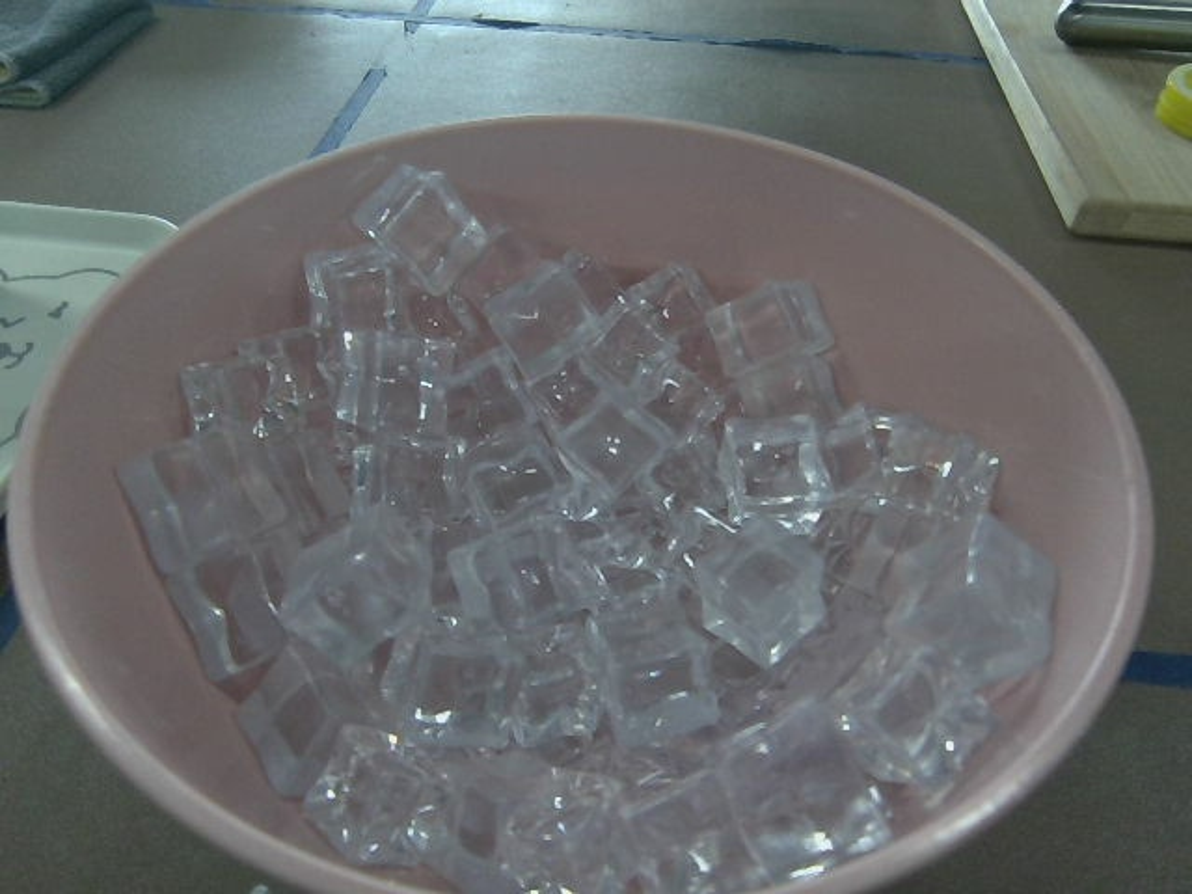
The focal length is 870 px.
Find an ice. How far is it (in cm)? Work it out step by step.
Location: (416, 215)
Opposite edges: (382, 184), (468, 264)
Size in pixels = √((468 - 382)² + (264 - 184)²) = 117 px
Actual size ≈ 3.0 cm
Depth = focal length × actual size / size in pixels = 870 × 3.0 / 117 = 22.3 cm
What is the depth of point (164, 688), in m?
0.150
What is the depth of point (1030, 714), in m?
0.142
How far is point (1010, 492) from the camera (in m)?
0.192
